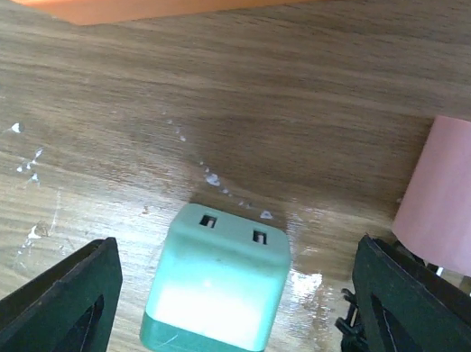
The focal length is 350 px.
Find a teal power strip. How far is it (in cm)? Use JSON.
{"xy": [224, 262], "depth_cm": 10.4}
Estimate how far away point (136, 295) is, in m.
0.14
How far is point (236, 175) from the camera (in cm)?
12.9
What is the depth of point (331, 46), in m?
0.12
